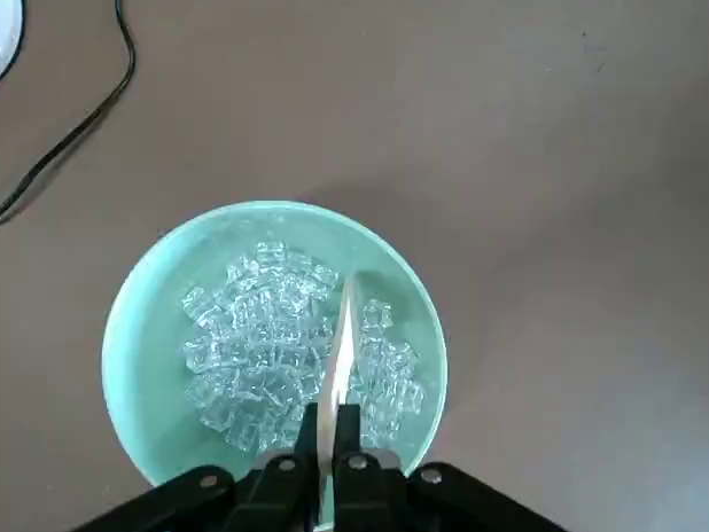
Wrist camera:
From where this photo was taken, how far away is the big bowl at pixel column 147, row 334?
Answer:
About 28.2 cm
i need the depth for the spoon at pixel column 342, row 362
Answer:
About 16.1 cm
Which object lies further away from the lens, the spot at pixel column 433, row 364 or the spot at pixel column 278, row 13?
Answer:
The spot at pixel column 278, row 13
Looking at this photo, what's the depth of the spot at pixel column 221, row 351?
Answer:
About 31.0 cm
